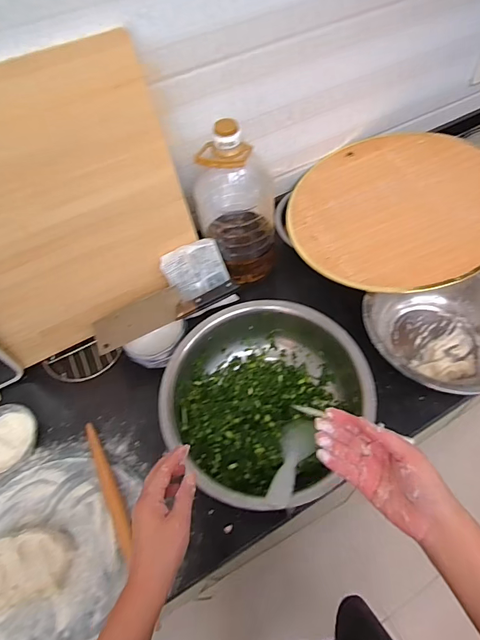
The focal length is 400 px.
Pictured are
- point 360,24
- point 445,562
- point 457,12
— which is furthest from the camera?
point 457,12

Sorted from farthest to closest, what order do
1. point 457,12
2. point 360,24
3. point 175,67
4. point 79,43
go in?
1. point 457,12
2. point 360,24
3. point 175,67
4. point 79,43

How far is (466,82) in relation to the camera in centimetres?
99.0

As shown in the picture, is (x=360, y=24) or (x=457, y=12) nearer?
(x=360, y=24)

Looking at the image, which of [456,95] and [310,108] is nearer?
[310,108]

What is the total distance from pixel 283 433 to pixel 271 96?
64.3cm

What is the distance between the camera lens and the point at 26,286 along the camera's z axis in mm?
744

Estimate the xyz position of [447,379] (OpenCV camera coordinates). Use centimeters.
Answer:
(38.3, 10.7, 73.3)

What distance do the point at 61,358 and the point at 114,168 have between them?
1.315ft

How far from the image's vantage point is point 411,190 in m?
0.831

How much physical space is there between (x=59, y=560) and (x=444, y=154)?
1040 millimetres

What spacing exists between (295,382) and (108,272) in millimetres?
433

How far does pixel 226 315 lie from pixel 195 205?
240 millimetres

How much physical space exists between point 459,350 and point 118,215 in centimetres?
71.3

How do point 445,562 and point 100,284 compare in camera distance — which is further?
point 100,284

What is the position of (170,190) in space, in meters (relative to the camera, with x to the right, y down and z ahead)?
(-0.133, -0.251, 0.741)

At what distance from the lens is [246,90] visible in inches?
28.38

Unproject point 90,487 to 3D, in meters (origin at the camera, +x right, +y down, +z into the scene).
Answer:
(-0.251, 0.278, 0.701)

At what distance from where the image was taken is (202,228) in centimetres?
82.5

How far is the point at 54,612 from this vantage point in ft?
2.009

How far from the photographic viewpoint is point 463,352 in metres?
0.770

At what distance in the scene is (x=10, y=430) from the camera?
2.428ft

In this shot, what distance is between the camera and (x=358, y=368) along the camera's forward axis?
67.1 cm
